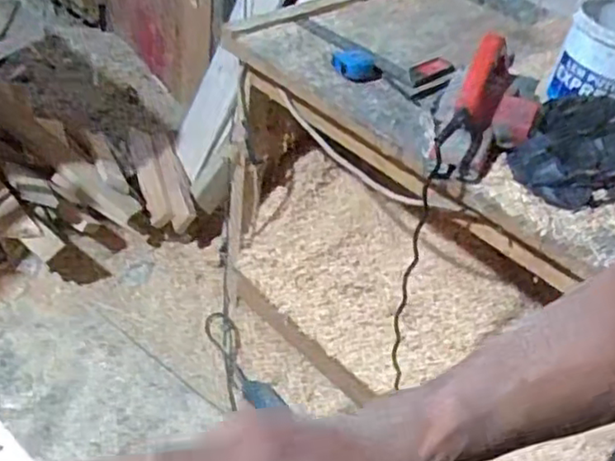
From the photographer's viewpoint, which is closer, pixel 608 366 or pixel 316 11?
pixel 608 366

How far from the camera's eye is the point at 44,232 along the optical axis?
1565mm

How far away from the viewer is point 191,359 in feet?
5.25

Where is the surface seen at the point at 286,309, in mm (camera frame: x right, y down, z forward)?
(-50, 183, 1487)

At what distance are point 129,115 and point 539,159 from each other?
1744 mm

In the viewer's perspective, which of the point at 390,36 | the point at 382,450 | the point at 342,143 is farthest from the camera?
the point at 390,36

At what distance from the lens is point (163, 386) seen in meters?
1.51

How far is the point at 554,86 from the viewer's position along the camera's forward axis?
1.04m

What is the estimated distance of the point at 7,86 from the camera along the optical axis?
2.23 metres

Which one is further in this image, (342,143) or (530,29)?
(530,29)

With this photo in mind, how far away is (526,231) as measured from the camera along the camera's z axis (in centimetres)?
89.0

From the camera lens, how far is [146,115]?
2.35 m

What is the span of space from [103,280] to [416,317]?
84.8 cm

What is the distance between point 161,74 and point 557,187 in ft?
6.07

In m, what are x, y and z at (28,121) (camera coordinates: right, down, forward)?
(-0.745, -0.289, 1.758)

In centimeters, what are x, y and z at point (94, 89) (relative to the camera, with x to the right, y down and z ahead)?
(-71.3, -46.9, 221.4)

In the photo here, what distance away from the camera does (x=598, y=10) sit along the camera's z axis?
3.478 feet

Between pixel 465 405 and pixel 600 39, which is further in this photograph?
pixel 600 39

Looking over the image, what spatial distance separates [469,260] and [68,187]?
1007mm

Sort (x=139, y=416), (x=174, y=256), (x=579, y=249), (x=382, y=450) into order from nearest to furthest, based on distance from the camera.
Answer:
(x=382, y=450)
(x=579, y=249)
(x=139, y=416)
(x=174, y=256)

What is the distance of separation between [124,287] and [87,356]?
251mm

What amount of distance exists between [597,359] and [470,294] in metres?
0.97

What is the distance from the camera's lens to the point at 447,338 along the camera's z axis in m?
1.31
